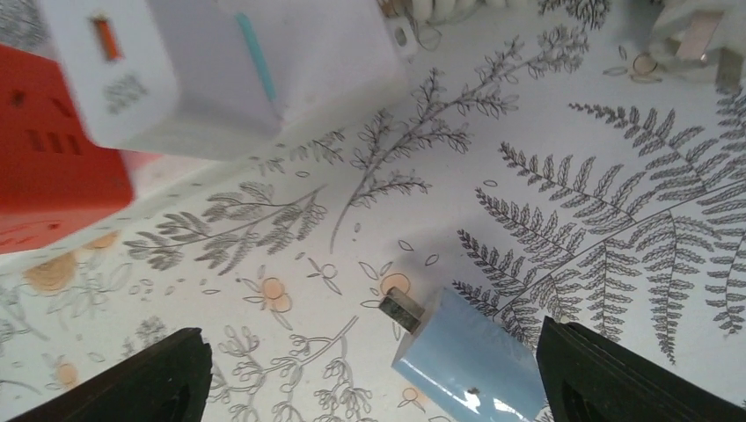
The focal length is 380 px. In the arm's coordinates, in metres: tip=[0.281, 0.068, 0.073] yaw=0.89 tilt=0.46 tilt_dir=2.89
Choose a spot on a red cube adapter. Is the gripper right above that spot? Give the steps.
Red cube adapter: at (66, 188)
Spot straight below the gripper: (408, 302)
Offset right in the picture ≈ -0.109 m
Offset up in the picture ≈ 0.043 m
Picture right, in the arm's axes = (cos(yaw), sin(yaw)) = (cos(0.89), sin(0.89)) = (0.629, 0.777)
Picture up, in the arm's axes = (-sin(yaw), cos(yaw)) = (-0.777, 0.629)
Move = offset right × picture right + offset up × picture up = -0.109 × (0.629, 0.777) + 0.043 × (-0.777, 0.629) = (-0.102, -0.058) m
New position = tip + move = (0.281, 0.068) + (-0.102, -0.058) = (0.179, 0.010) m
Length of the move = √((-0.102)² + (-0.058)²) = 0.117 m
Lined up (within 0.02 m)? 0.117 ≥ 0.02, so no
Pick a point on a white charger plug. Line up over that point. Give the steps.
White charger plug: at (166, 88)
Spot straight below the gripper: (408, 302)
Offset right in the picture ≈ -0.047 m
Offset up in the picture ≈ 0.065 m
Picture right, in the arm's axes = (cos(yaw), sin(yaw)) = (cos(0.89), sin(0.89)) = (0.629, 0.777)
Picture up, in the arm's axes = (-sin(yaw), cos(yaw)) = (-0.777, 0.629)
Move = offset right × picture right + offset up × picture up = -0.047 × (0.629, 0.777) + 0.065 × (-0.777, 0.629) = (-0.080, 0.004) m
New position = tip + move = (0.281, 0.068) + (-0.080, 0.004) = (0.201, 0.072) m
Length of the move = √((-0.080)² + 0.004²) = 0.080 m
Lined up before moving (within 0.02 m)? 0.080 ≥ 0.02, so no
